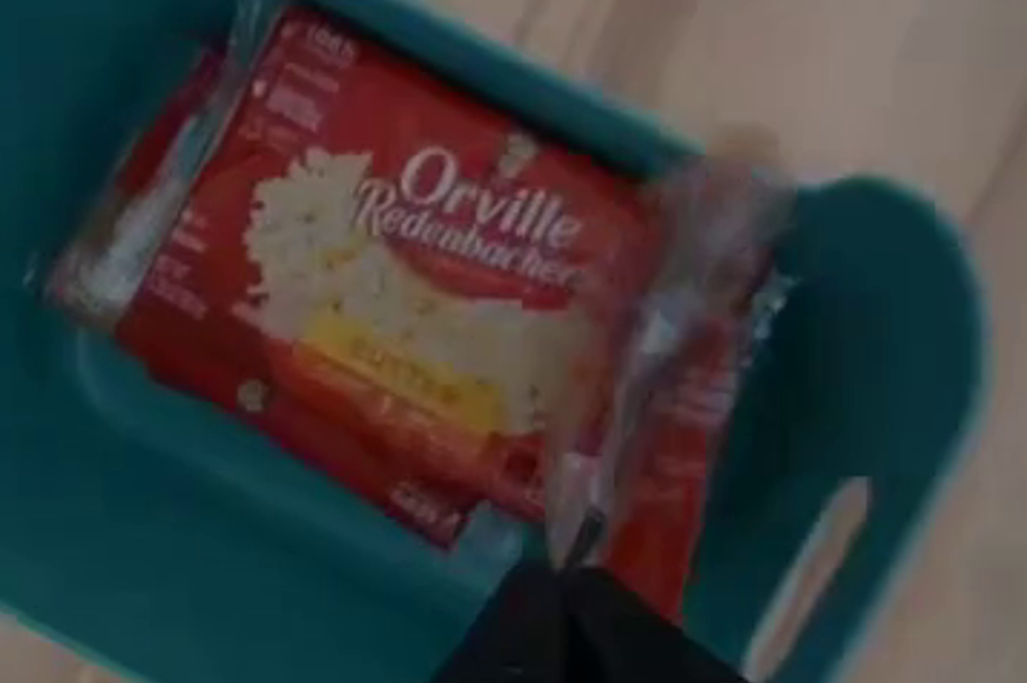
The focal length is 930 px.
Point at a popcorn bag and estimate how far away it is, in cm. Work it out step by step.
Pixel: (339, 253)
Endpoints: (271, 437), (472, 96)
Size in the image = sqrt((472 - 271)^2 + (437 - 96)^2) = 396 px
True size ≈ 12.0 cm
Depth = focal length * true size / size in the image = 930 * 12.0 / 396 = 28.2 cm
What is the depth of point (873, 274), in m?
0.232
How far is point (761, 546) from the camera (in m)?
0.274
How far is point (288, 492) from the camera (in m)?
0.325
